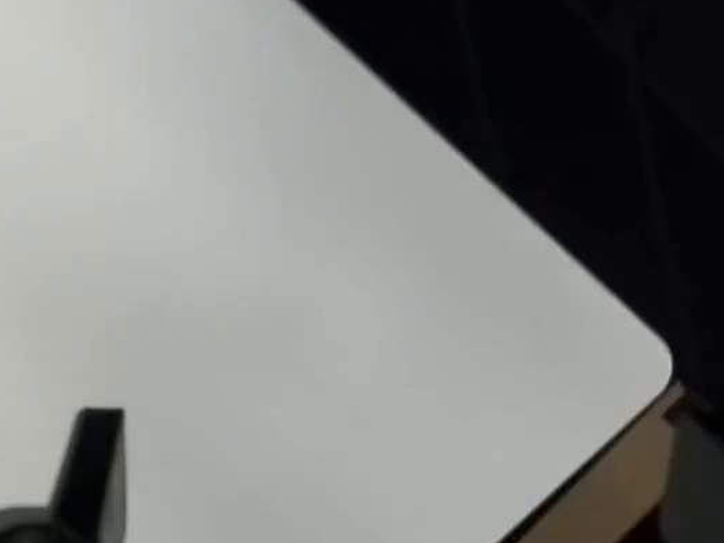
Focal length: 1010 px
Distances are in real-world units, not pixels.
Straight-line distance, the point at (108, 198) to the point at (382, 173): 11.9 cm.
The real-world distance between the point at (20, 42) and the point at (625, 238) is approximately 112.9 cm.
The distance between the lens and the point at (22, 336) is 44.4 cm.
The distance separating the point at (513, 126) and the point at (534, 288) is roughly 93.6 cm.
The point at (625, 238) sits 143.1 cm from the camera.
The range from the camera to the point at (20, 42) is 41.4 cm.
